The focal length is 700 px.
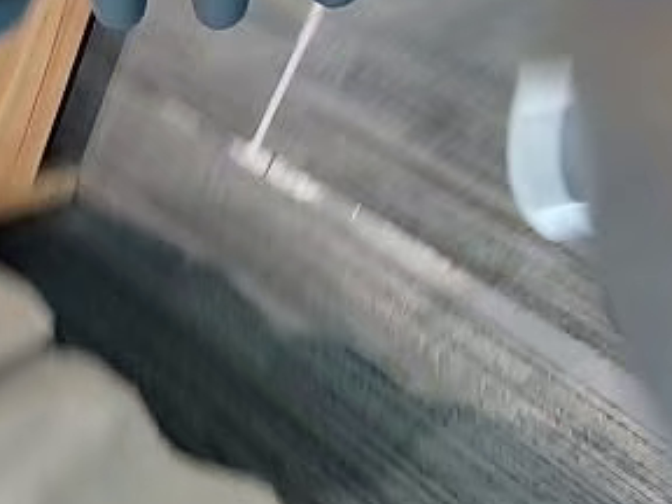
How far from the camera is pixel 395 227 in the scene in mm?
635

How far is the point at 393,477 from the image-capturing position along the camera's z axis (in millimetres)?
673

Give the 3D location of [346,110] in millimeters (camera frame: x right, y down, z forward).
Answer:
(9, -127, 631)

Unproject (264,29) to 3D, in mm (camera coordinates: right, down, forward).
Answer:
(-64, -209, 642)

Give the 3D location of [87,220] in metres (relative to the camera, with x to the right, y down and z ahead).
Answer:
(-0.270, -0.034, 0.737)

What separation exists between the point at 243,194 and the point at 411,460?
0.281 metres

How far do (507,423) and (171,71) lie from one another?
43.9cm

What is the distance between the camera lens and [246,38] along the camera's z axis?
2.133 feet

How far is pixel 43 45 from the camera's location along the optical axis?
55.6cm

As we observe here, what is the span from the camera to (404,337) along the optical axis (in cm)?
64.9

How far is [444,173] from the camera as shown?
2.011 ft

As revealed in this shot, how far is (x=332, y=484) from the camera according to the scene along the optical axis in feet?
2.270

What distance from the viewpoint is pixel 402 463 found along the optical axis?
26.27 inches

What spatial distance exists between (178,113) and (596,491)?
1.578ft

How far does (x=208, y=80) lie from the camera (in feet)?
2.191

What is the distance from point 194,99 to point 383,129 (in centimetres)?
19.0
